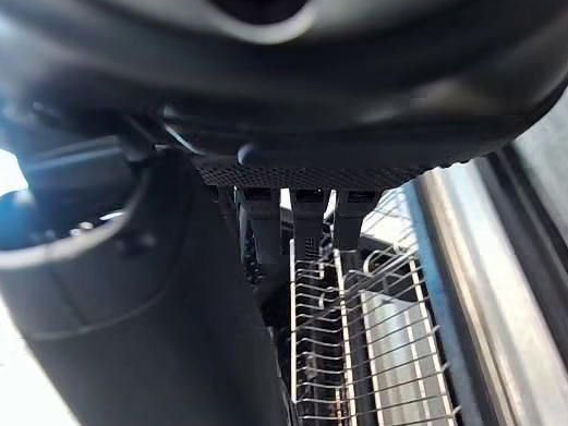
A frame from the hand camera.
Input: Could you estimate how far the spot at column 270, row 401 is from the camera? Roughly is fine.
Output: 7cm
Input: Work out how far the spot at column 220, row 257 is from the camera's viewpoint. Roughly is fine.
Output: 6cm
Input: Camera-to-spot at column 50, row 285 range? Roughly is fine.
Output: 5cm
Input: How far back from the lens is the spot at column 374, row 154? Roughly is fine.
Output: 6cm
